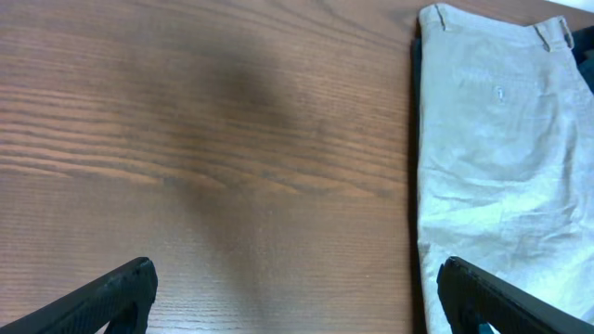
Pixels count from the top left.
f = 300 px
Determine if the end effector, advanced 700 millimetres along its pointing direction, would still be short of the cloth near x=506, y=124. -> nope
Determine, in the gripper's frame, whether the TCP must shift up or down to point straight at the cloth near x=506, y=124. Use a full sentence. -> In gripper coordinates, the vertical direction toward the cloth near x=506, y=124 is down.
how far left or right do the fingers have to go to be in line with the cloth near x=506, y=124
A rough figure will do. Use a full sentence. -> The arm's lateral step to align the jaws with the cloth near x=506, y=124 is 0.27 metres to the right.
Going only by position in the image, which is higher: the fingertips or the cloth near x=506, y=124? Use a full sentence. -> The cloth near x=506, y=124 is higher in the image.
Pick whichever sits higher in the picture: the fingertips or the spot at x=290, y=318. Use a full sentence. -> In the picture, the fingertips appear higher than the spot at x=290, y=318.
